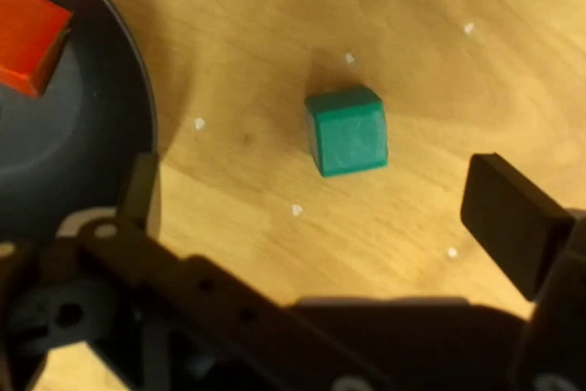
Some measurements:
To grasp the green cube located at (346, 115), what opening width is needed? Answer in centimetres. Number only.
3.6
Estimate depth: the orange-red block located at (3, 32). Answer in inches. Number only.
9.2
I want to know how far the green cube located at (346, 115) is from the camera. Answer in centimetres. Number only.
26.2
